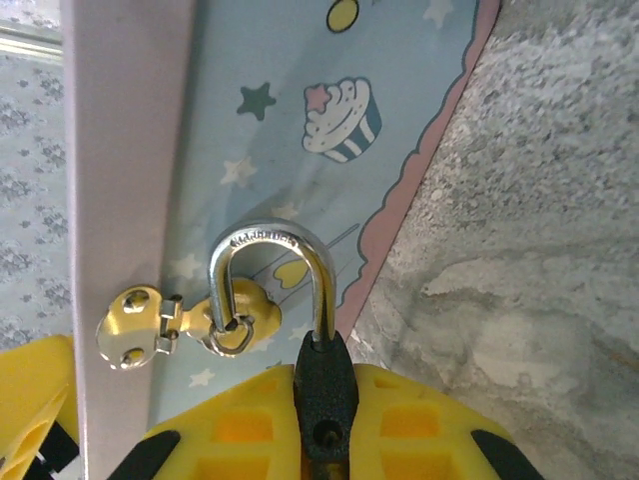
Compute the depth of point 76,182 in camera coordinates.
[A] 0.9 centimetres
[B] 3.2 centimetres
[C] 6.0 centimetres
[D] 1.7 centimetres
C
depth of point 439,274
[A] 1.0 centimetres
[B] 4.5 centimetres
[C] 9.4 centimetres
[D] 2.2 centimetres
C
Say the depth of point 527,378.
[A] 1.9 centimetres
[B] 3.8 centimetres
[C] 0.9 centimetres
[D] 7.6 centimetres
D
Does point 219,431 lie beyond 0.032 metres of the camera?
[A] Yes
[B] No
A
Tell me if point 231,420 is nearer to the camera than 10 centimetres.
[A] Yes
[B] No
A
